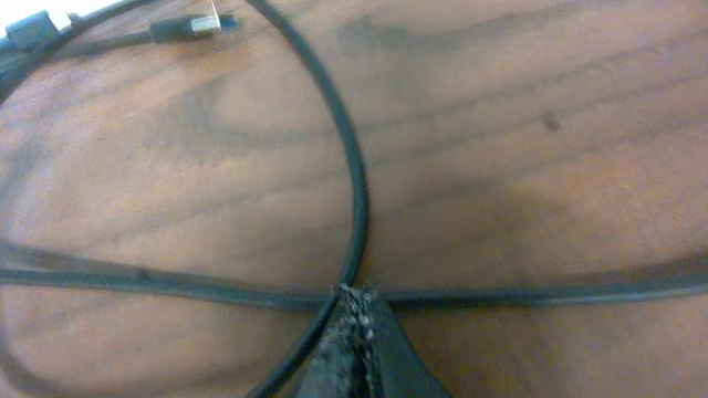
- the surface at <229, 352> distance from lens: 10.4 cm.
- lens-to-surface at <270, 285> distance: 11.0 cm.
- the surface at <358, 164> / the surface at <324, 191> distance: 1.5 cm.
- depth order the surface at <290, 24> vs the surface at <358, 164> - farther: The surface at <290, 24>.
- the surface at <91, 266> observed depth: 12.0 cm.
